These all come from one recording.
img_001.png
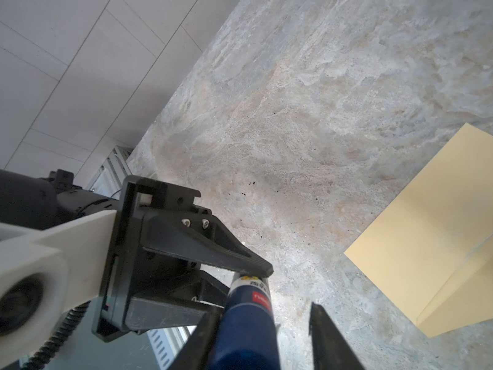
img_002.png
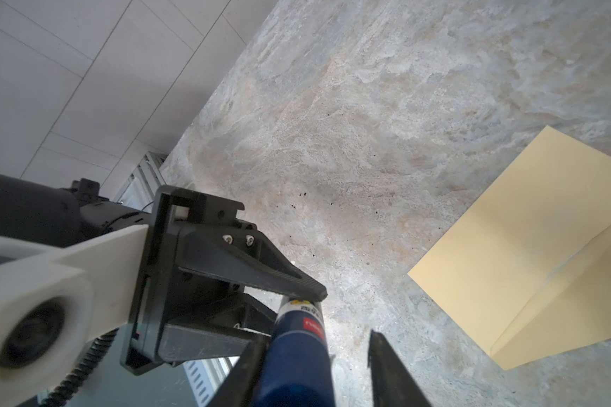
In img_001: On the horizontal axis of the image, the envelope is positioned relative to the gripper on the right.
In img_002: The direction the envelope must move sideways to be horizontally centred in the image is left.
